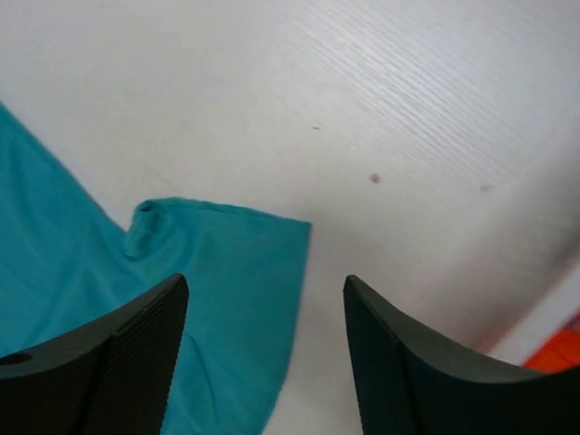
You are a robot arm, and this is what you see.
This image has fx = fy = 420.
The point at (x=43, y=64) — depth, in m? approx. 0.334 m
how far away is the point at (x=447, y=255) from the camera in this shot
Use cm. approx. 29.7 cm
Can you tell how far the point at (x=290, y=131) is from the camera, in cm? approx. 30.6 cm
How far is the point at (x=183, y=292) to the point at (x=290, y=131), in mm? approx. 185 mm
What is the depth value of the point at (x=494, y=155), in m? approx. 0.283 m
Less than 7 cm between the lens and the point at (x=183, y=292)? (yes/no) no
